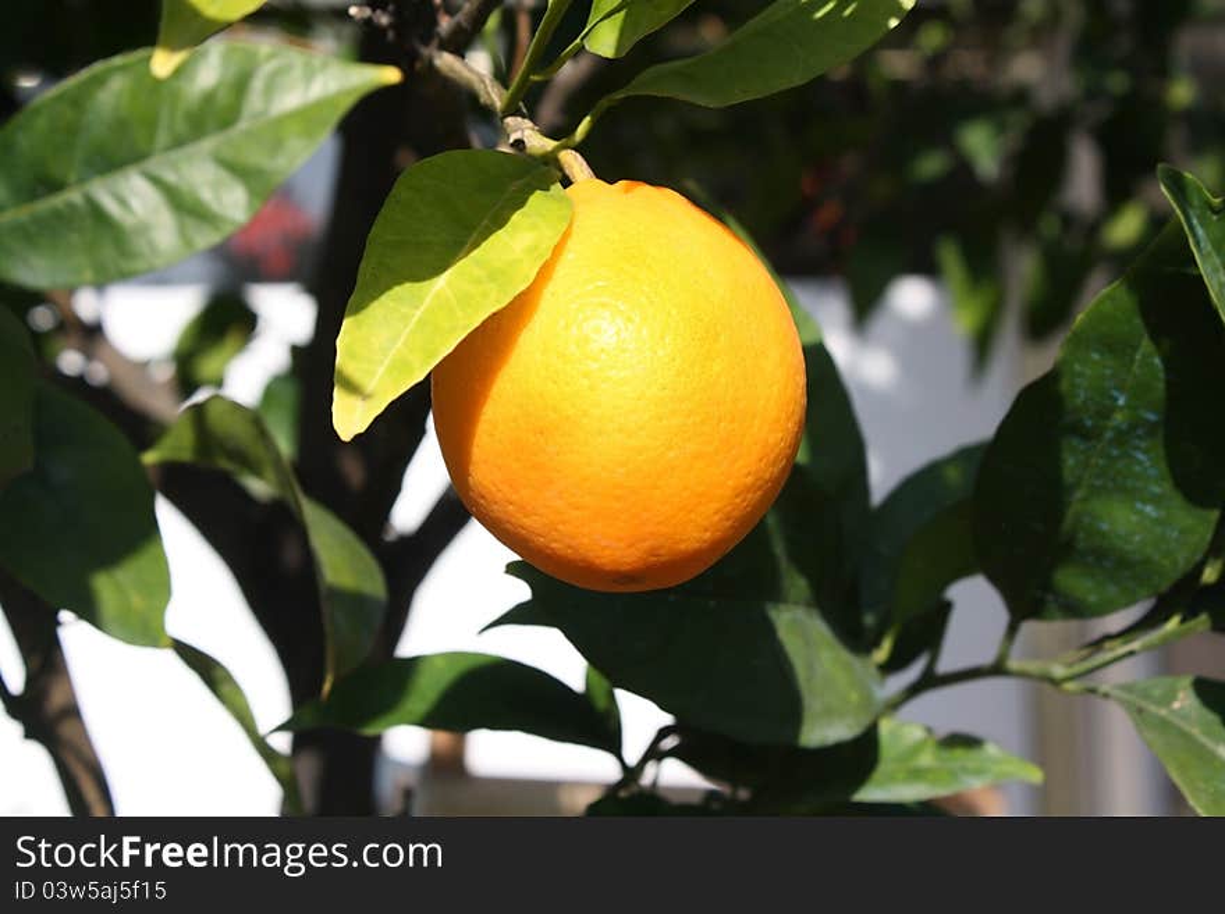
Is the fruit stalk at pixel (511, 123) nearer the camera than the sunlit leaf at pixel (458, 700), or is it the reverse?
The fruit stalk.
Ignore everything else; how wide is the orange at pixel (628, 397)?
~7.2 cm.
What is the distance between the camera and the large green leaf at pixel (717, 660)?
~46.4 cm.
